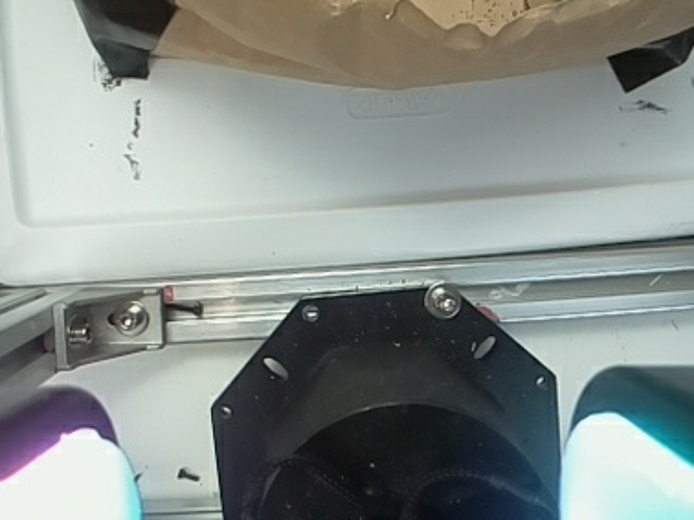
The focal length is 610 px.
Question: please estimate depth for the aluminium rail at (503, 296)
Report lengths in inches. Tell me briefly.
Answer: It's roughly 11.3 inches from the lens.

Question: Checking: how far is the white tray at (375, 177) from my camera right now, in inches? Tell me briefly.
Answer: 11.1 inches or so.

Question: Taking depth into account, what's the distance between the white tray at (375, 177) and the aluminium rail at (503, 296), in inches? Tell me briefly.
Answer: Roughly 3.2 inches.

Question: Point (672, 331) from point (533, 122), distance, in inches? Tell me briefly.
Answer: It comes to 4.8 inches.

Question: Point (645, 337) is how far from the camera, in inches? Tell me briefly.
Answer: Estimated at 11.6 inches.

Question: Can you tell how far point (94, 305) is from the camera, in inches? Tell me briefly.
Answer: Roughly 10.6 inches from the viewpoint.

